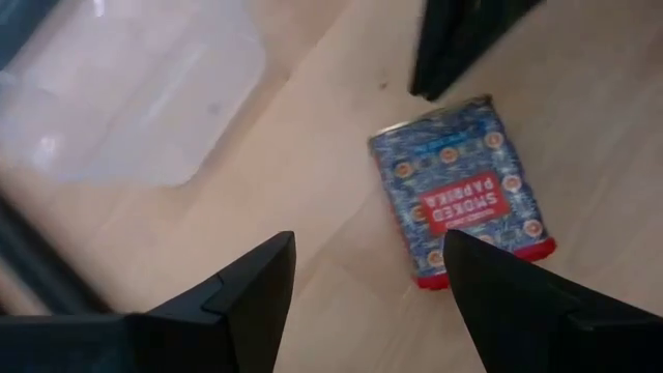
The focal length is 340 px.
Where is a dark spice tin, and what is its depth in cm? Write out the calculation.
Position in the image: (448, 161)
Edge pixels: (396, 217), (523, 172)
Apparent span = √((523 - 396)² + (217 - 172)²) = 135 px
Actual span ≈ 6.3 cm
Depth = focal length · actual span / apparent span = 340 · 6.3 / 135 = 15.9 cm
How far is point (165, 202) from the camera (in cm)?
22.8
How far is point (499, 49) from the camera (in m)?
0.207
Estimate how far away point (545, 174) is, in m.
0.193
